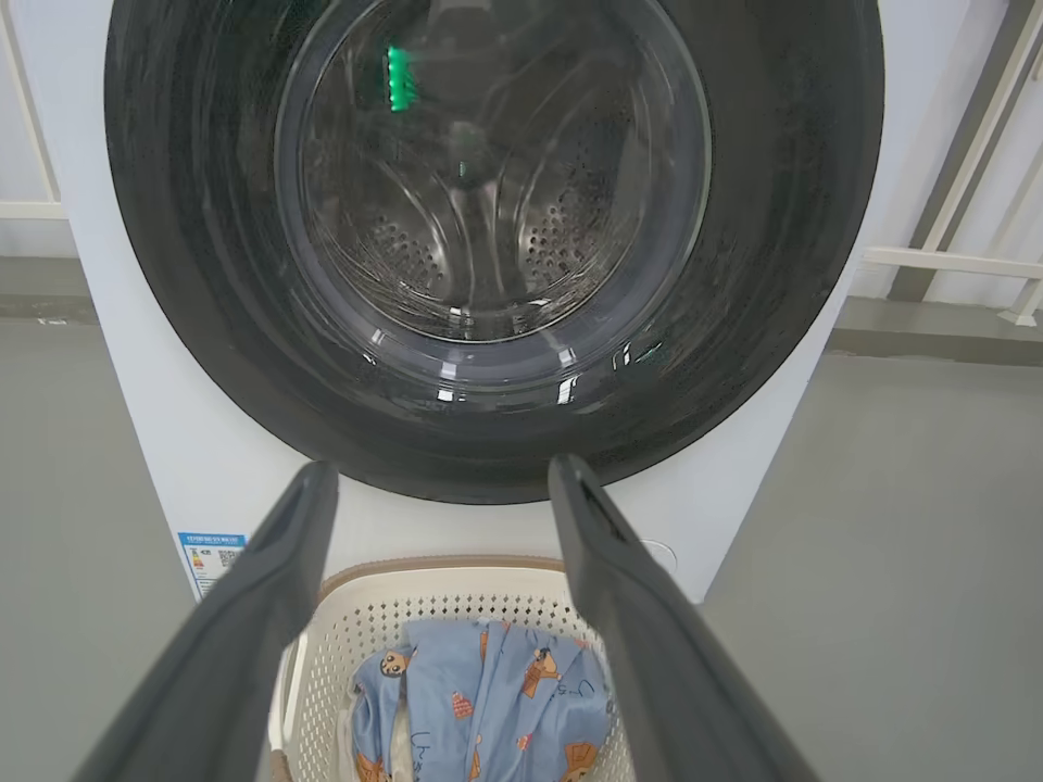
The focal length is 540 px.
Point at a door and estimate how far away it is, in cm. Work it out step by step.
Pixel: (222, 270)
Endpoints: (136, 252), (850, 252)
Apparent span = 850 - 136 = 714 px
Physical span ~ 47.1 cm
Distance = focal length * physical span / apparent span = 540 * 47.1 / 714 = 35.6 cm
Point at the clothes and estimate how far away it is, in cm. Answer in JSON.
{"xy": [481, 696], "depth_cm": 44.2}
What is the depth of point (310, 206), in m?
0.39
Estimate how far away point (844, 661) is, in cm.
58.2
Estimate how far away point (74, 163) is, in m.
0.34
